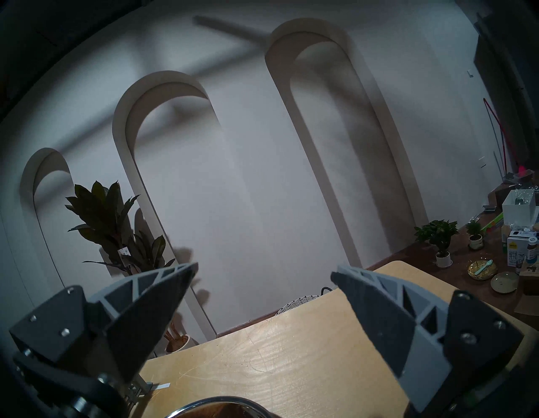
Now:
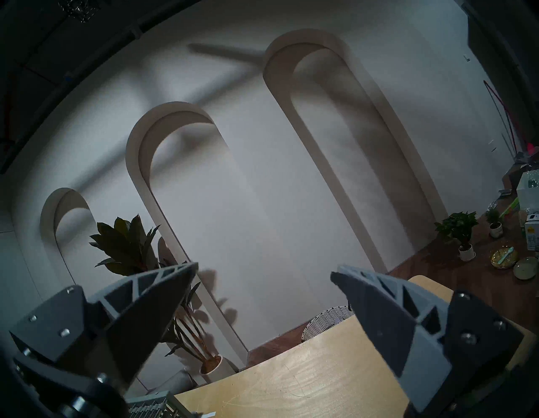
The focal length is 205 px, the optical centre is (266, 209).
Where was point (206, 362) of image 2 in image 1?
[172, 340]
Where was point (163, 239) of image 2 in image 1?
[140, 210]
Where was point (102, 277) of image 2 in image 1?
[76, 244]
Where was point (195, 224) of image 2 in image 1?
[177, 200]
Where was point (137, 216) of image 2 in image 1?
[117, 183]
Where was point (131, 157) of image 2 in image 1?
[118, 122]
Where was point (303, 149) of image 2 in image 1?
[296, 136]
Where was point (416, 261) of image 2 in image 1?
hidden
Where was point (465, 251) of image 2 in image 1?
[442, 258]
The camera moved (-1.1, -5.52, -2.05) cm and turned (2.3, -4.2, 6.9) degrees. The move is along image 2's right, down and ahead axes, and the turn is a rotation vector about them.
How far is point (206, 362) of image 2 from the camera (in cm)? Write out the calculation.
Same point in image 1: (172, 340)
Lens distortion: too large to triangulate
Depth ≈ 145.4 cm
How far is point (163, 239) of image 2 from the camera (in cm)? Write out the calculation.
Same point in image 1: (140, 210)
Lens distortion: too large to triangulate
Depth ≈ 154.7 cm
